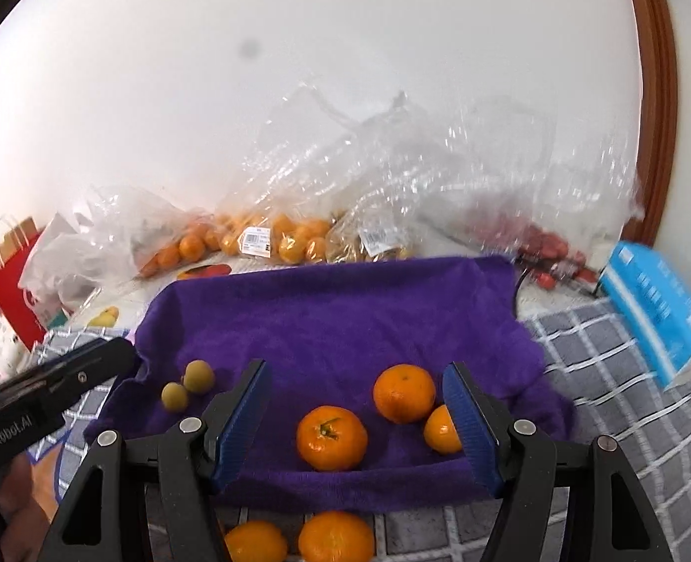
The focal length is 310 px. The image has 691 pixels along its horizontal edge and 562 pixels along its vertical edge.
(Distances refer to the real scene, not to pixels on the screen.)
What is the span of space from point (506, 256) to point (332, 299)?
195mm

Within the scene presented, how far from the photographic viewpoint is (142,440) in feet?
0.215

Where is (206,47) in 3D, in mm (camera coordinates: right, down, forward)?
(-213, -351, 326)

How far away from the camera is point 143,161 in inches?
17.08

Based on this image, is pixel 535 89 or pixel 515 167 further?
pixel 535 89

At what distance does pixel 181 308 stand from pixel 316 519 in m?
0.252

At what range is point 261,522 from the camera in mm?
127

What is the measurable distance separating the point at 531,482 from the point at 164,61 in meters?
0.595

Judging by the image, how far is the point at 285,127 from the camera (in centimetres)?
33.1

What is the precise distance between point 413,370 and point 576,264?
266mm

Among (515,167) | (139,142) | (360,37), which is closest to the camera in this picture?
(515,167)

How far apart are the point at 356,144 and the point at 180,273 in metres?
0.300

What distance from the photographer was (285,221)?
0.384 meters

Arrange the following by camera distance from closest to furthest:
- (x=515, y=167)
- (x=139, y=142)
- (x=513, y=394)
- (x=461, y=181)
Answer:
1. (x=513, y=394)
2. (x=515, y=167)
3. (x=461, y=181)
4. (x=139, y=142)

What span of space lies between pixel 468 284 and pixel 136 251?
1.349 feet

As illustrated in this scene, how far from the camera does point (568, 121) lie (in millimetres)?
329

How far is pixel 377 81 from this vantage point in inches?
13.80

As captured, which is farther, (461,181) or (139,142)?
(139,142)

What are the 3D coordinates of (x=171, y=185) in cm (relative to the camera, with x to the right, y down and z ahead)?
(-30.7, -16.7, 45.9)

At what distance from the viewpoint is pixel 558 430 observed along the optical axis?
133mm

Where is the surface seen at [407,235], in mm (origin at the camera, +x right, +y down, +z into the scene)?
(68, -51, 330)

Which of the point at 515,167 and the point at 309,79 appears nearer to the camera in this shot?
the point at 515,167

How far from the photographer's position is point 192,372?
0.216 meters
